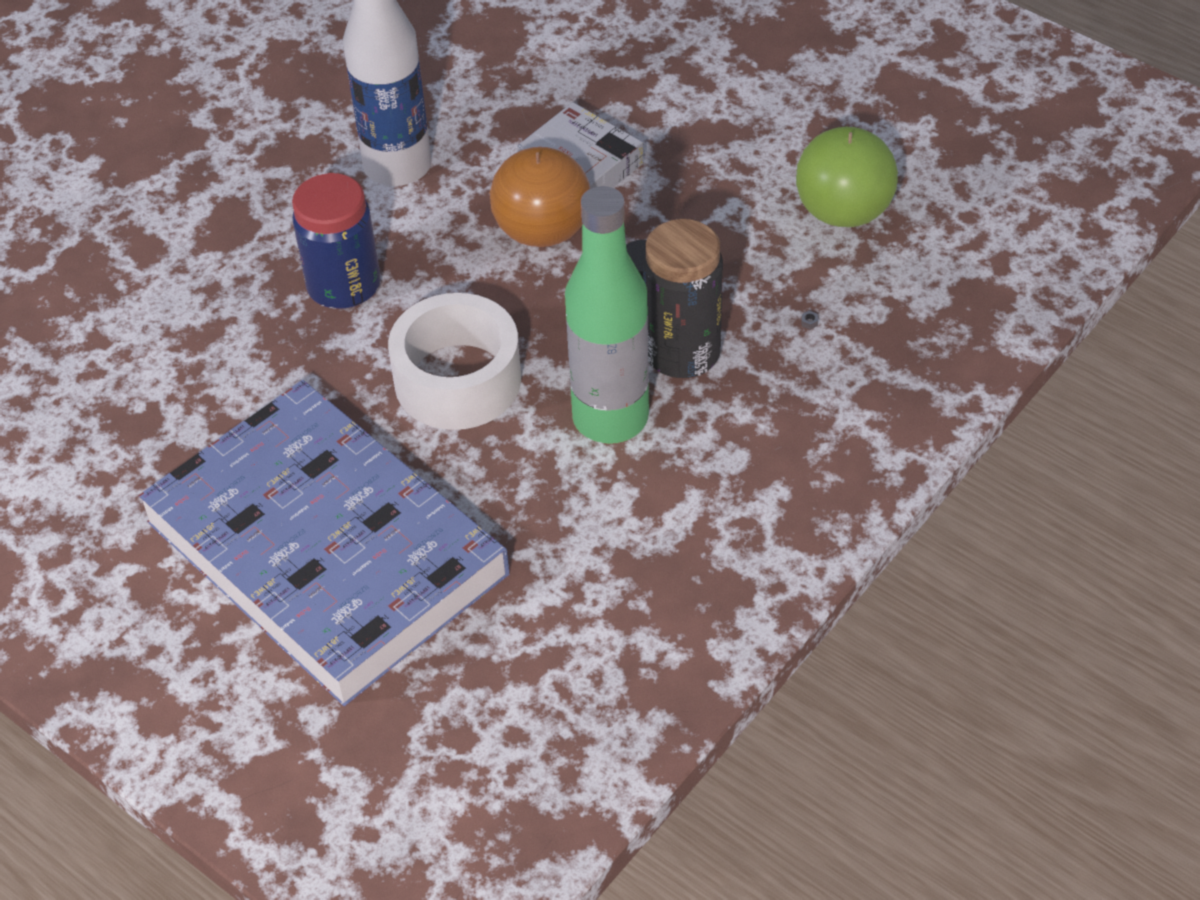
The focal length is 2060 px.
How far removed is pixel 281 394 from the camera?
5.223 ft

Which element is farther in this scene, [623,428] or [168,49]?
[168,49]

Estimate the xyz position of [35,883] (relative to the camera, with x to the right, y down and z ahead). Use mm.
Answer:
(-644, 495, 2352)

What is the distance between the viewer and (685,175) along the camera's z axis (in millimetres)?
1779

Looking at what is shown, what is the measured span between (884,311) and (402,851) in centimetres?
60.2

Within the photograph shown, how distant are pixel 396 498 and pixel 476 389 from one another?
112 millimetres

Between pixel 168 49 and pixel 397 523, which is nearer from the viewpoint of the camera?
pixel 397 523

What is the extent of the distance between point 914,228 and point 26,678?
2.629ft

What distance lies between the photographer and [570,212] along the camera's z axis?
1.683 meters

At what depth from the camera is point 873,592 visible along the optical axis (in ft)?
8.434

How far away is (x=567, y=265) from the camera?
1.715 m

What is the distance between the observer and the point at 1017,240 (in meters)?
1.719

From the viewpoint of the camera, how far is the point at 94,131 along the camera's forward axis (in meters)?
1.835

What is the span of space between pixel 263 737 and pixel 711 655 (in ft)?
1.052

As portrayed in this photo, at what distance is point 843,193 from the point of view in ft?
5.508

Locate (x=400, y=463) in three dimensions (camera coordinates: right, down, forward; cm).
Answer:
(-15.0, 1.0, 154.6)
